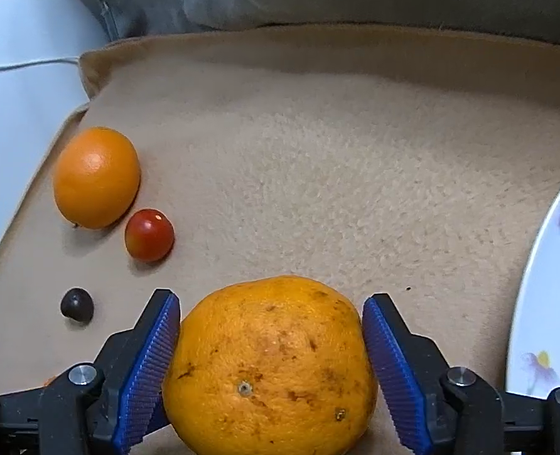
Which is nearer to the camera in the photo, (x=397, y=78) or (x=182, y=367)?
(x=182, y=367)

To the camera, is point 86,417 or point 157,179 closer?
point 86,417

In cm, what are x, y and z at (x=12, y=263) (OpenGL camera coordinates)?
(-27.6, -4.2, -33.1)

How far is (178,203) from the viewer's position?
0.249 meters

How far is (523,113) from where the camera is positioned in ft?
0.512

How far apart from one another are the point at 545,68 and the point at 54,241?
1.249 ft

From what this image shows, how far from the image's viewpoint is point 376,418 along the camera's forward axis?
0.475ft

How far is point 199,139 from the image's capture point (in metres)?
0.263

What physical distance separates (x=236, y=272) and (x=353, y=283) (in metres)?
0.066

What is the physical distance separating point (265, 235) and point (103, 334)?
132 millimetres

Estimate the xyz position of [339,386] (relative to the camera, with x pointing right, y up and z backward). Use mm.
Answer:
(17, -46, -105)

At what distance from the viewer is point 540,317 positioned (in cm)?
11.0

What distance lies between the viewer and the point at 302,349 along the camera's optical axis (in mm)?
106

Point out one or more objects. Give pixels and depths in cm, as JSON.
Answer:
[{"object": "big mottled orange", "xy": [270, 380], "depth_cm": 10.2}]

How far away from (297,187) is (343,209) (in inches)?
1.22

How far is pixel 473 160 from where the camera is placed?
0.539 feet

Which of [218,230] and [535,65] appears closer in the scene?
[535,65]

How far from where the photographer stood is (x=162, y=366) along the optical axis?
100 millimetres
